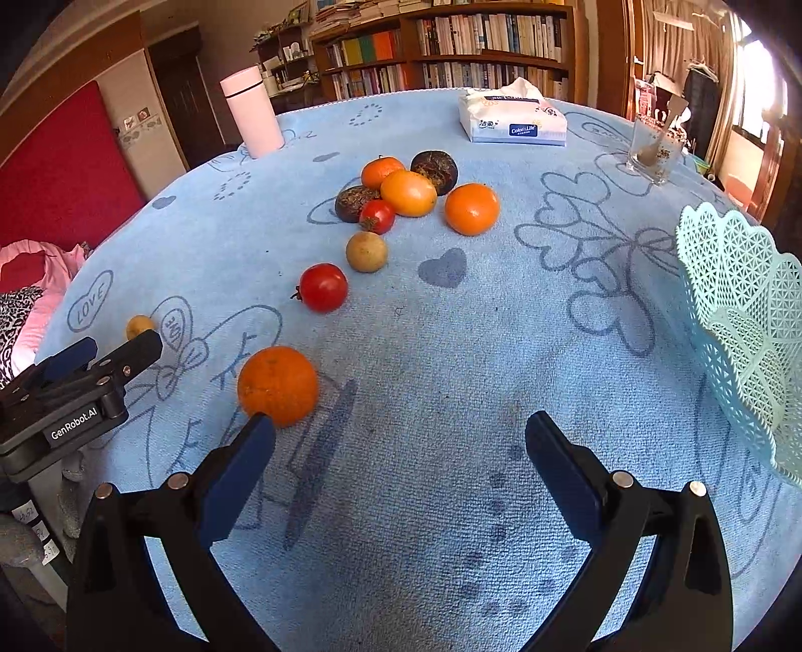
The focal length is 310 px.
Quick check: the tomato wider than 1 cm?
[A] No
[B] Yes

[B] Yes

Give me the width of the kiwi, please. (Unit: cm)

2.7 cm

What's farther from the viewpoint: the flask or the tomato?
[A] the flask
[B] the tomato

[A] the flask

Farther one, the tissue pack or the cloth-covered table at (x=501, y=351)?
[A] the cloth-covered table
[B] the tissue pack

[B] the tissue pack

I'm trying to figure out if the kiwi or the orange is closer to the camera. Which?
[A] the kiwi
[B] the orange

[B] the orange

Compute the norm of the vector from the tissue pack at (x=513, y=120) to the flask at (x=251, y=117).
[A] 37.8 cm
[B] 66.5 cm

[A] 37.8 cm

